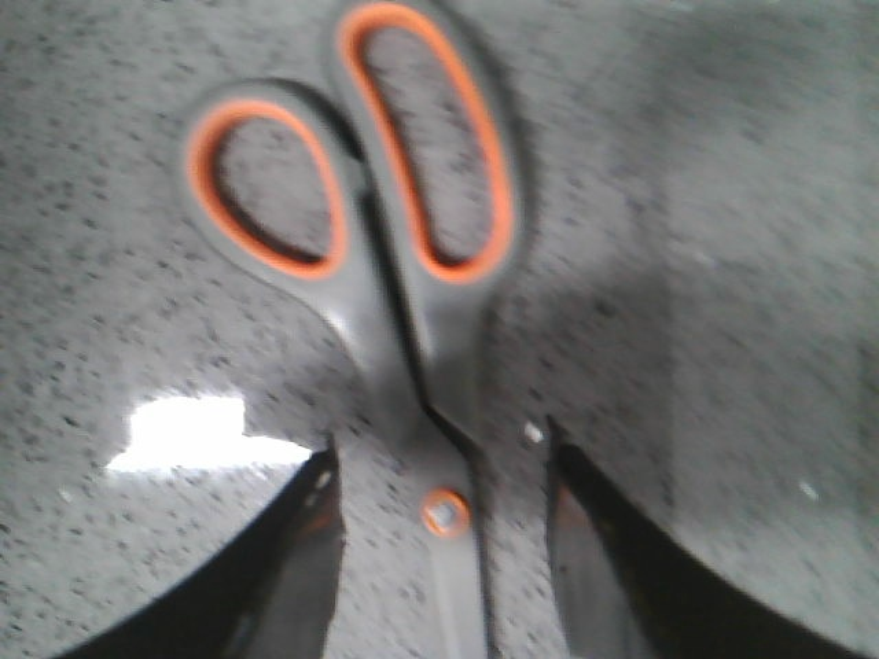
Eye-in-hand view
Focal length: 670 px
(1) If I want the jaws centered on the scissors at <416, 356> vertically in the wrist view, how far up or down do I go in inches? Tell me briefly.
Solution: 0.3 inches up relative to the gripper axis.
